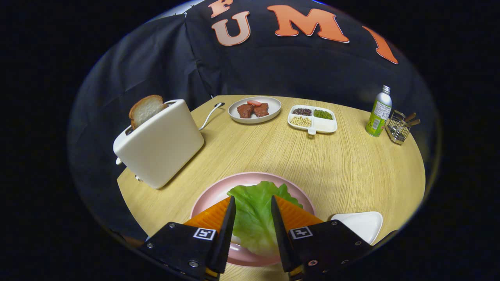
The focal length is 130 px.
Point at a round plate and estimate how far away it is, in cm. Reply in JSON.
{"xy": [275, 104], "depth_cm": 46.7}
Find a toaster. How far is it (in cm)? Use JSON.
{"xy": [155, 148], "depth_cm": 21.3}
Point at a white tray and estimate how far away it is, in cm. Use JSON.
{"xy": [323, 125], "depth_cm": 32.6}
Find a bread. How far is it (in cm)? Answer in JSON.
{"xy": [150, 105], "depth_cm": 19.0}
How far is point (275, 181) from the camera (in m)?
0.217
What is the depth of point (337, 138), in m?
0.295
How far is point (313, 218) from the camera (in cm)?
8.1
